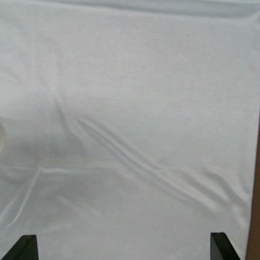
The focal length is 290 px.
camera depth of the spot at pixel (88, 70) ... 50.3 cm
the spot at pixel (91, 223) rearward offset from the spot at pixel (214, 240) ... 39.3 cm
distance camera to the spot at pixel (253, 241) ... 53.4 cm
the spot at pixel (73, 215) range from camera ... 53.2 cm
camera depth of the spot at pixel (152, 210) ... 52.4 cm
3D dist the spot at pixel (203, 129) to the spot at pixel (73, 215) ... 27.8 cm
